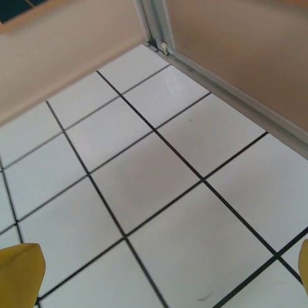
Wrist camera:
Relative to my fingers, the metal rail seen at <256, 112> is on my right.
